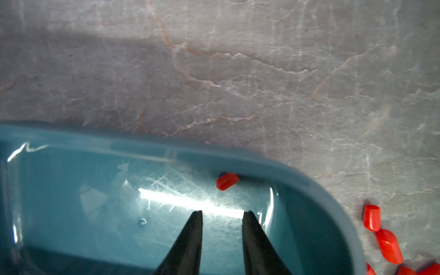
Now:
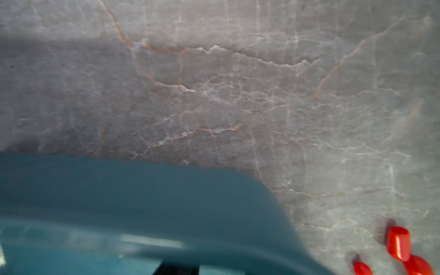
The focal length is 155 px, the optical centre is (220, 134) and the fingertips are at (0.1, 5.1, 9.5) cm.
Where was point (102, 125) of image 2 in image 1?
[141, 108]
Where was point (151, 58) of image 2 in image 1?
[188, 58]
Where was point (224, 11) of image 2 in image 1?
[247, 28]
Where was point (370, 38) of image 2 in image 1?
[353, 57]
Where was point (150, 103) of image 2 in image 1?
[183, 93]
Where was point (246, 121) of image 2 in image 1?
[258, 113]
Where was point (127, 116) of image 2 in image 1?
[163, 102]
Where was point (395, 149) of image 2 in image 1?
[370, 142]
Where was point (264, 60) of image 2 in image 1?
[275, 67]
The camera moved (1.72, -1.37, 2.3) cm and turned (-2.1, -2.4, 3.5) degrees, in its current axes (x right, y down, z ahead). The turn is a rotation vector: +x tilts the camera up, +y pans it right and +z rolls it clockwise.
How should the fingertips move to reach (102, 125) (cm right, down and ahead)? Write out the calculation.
Same point in image 1: (141, 108)
Lens distortion: small
Corrected for the turn = (141, 108) rotated by (2.1, 2.4, -3.5) degrees = (147, 107)
Disparity in x = 147 - 102 = 45 px
Pixels from centre = 147 - 220 = -73 px
Depth = (focal length * move right - pixels from centre * move ahead) / disparity = (155 * 1.72 - (-73) * 2.3) / 45 = (266.6 - (-167.9)) / 45 = 434.5 / 45 = 9.7 cm
Right of the camera = (x - centre x) * depth / focal length = (102 - 220) * 9.7 / 155 = -7.4 cm
Down from the camera = (y - centre y) * depth / focal length = (125 - 134) * 9.7 / 155 = -0.6 cm
Offset = (right, down, depth) - fingertips = (-7.4, -0.6, 9.7) - (0.1, 5.1, 9.5) = (-7.5, -5.7, 0.2) cm
Between the fingers? no
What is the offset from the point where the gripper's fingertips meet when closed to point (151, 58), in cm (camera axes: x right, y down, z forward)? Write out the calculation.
Same point in image 1: (188, 58)
Lens distortion: small
Corrected for the turn = (188, 58) rotated by (2.1, 2.4, -3.5) degrees = (189, 53)
Disparity in x = 189 - 151 = 38 px
Pixels from centre = 189 - 220 = -31 px
Depth = (focal length * move right - pixels from centre * move ahead) / disparity = (155 * 1.72 - (-31) * 2.3) / 38 = (266.6 - (-71.3)) / 38 = 337.9 / 38 = 8.9 cm
Right of the camera: about -4.0 cm
Down from the camera: about -4.1 cm
Offset = (right, down, depth) - fingertips = (-4.0, -4.1, 8.9) - (0.1, 5.1, 9.5) = (-4.1, -9.2, -0.6) cm
Between the fingers? no
